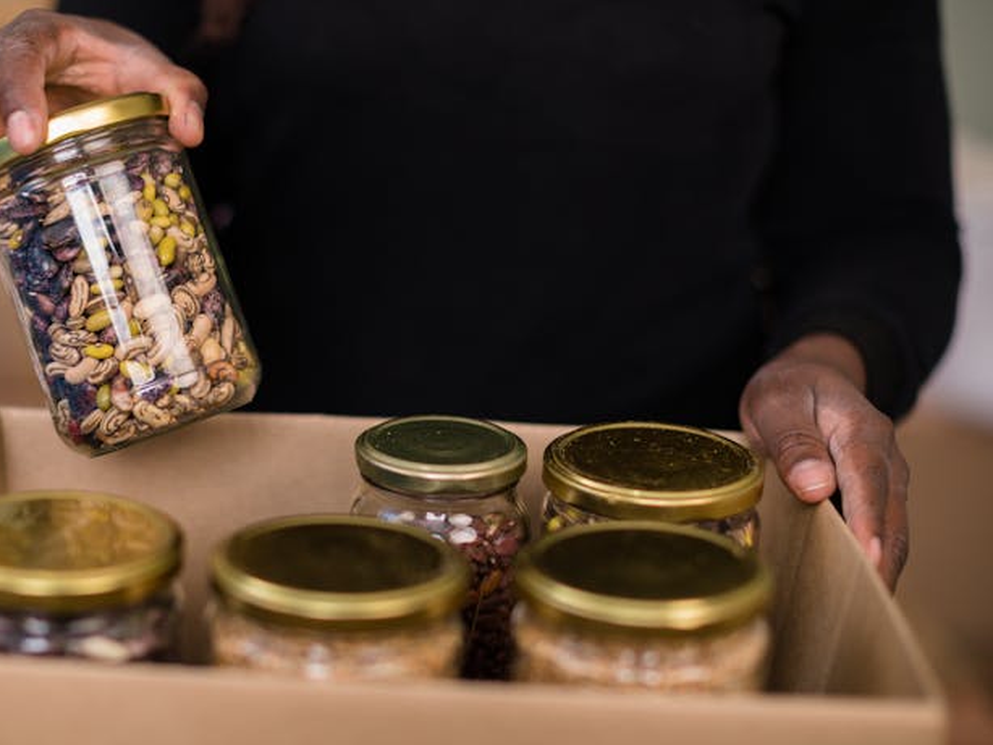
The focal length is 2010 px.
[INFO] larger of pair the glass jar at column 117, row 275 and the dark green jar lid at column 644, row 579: The glass jar
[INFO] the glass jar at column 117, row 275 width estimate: 3.1 in
